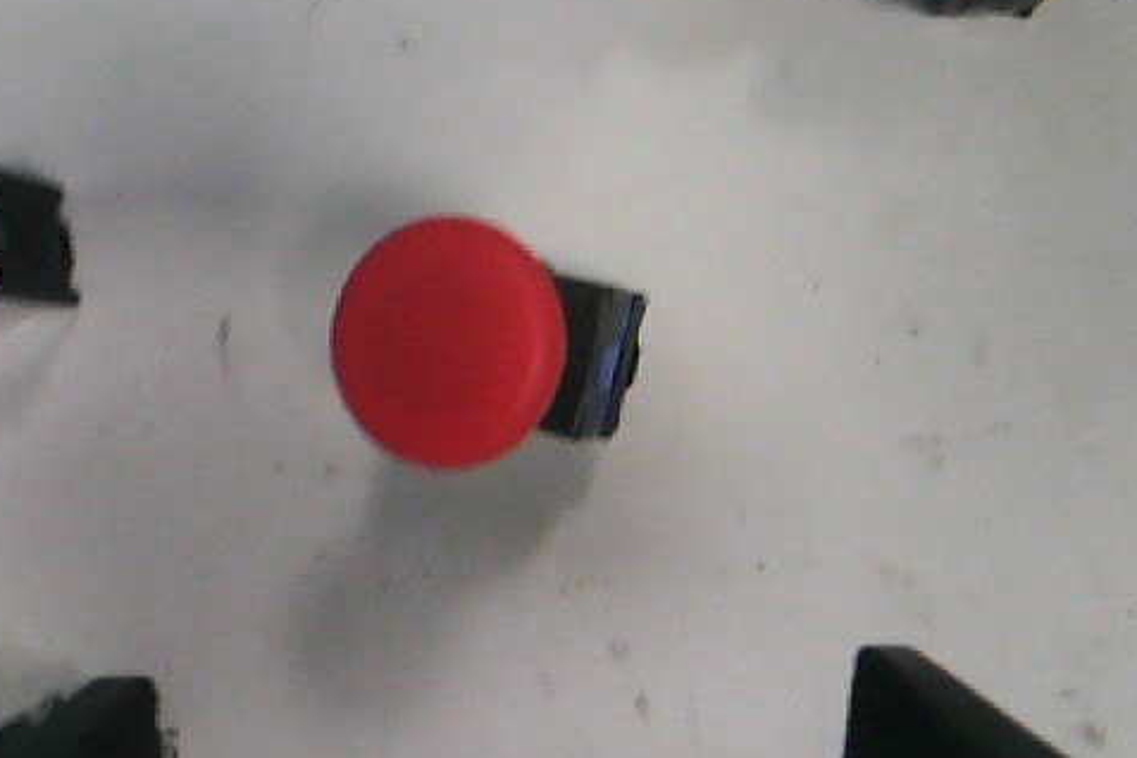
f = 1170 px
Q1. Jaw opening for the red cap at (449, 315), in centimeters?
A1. 3.9 centimeters.

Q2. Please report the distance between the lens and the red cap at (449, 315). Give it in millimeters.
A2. 190 millimeters.

